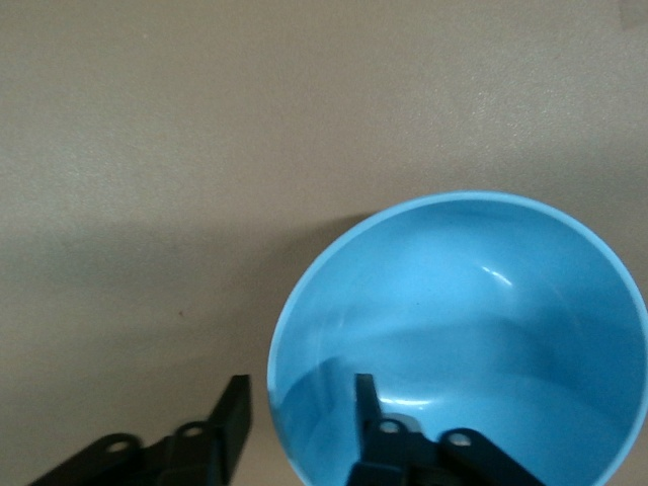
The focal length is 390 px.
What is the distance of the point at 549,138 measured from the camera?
175mm

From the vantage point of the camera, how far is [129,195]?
177 mm

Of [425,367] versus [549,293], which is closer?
[549,293]

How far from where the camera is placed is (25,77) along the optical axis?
6.67 inches

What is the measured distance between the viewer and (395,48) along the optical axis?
169mm

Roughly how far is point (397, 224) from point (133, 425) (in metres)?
0.163

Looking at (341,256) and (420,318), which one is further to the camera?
(420,318)

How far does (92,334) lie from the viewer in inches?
7.37

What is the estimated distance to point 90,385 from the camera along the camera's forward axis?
7.53 inches

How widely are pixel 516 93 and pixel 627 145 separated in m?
0.056

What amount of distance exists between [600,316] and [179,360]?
0.182 m

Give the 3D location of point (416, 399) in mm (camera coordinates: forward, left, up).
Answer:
(185, -42, -72)

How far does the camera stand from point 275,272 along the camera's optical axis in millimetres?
183

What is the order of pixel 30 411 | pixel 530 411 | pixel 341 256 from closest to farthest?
1. pixel 341 256
2. pixel 530 411
3. pixel 30 411

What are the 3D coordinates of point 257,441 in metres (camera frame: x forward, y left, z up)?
(0.197, 0.035, -0.098)

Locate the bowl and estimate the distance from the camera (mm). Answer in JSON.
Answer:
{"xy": [466, 324], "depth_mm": 182}

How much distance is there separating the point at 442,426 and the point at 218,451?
106 millimetres

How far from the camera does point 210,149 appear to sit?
6.87 inches
